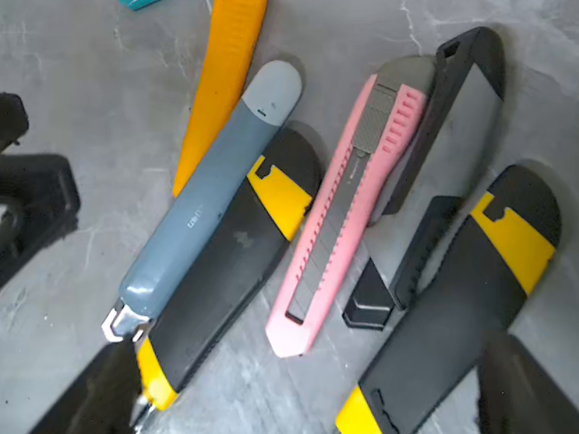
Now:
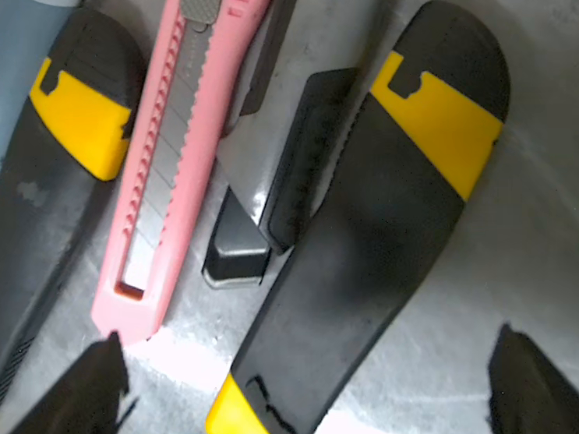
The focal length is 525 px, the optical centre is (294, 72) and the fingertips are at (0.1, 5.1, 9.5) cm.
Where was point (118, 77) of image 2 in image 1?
[308, 176]
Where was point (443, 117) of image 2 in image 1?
[518, 238]
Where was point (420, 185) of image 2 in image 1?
[499, 279]
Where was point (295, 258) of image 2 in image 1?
[410, 315]
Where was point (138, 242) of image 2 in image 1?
[303, 286]
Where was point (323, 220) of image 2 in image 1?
[431, 293]
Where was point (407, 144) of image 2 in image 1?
[493, 251]
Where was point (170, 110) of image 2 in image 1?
[336, 203]
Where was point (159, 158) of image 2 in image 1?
[325, 233]
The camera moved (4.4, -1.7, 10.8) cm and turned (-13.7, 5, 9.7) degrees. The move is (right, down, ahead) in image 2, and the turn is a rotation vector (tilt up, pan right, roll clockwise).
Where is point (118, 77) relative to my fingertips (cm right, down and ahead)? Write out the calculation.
Match in image 1: (308, 176)
Lens distortion: small
Without the rotation = (308, 176) rotated by (13.7, -5, -9.7) degrees = (269, 50)
Shift in x = 269 - 118 = 151 px
Pixels from centre = 269 - 294 = -25 px
Depth = (focal length × move right - pixels from centre × move ahead) / shift = (525 × 4.4 - (-25) × 10.8) / 151 = (2310 - (-270)) / 151 = 2580 / 151 = 17.1 cm
Right of the camera = (x - centre x) × depth / focal length = (118 - 294) × 17.1 / 525 = -5.7 cm
Down from the camera = (y - centre y) × depth / focal length = (77 - 72) × 17.1 / 525 = 0.2 cm
From the fingertips = (right, down, depth) - fingertips = (-5.7, 0.2, 17.1) - (0.1, 5.1, 9.5) = (-5.8, -4.9, 7.6) cm
Between the fingers? no
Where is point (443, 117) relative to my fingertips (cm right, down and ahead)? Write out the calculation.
Match in image 1: (518, 238)
Lens distortion: small, but non-square pixels can throw off triangulation
Estimated depth ≈ 15.1 cm
Right of the camera = (x - centre x) × depth / focal length = (443 - 294) × 15.1 / 525 = 4.3 cm
Down from the camera = (y - centre y) × depth / focal length = (117 - 72) × 15.1 / 525 = 1.3 cm
From the fingertips = (right, down, depth) - fingertips = (4.3, 1.3, 15.1) - (0.1, 5.1, 9.5) = (4.2, -3.8, 5.6) cm
Between the fingers? no
